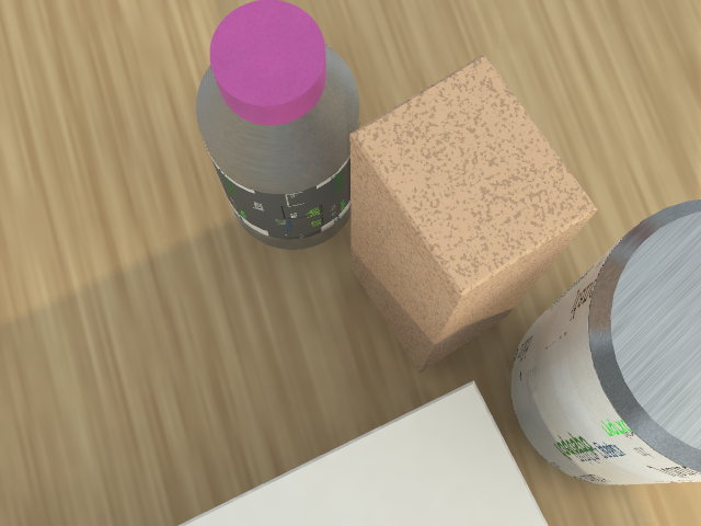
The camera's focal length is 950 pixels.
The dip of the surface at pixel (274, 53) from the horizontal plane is 0°.
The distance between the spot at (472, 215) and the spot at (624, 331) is 1.7 inches.
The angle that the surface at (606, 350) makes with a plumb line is 45°.
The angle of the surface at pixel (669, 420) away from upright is 90°.
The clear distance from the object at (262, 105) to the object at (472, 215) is 0.5 inches.
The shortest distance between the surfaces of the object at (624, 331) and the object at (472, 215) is 0.3 inches.
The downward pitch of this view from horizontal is 76°.
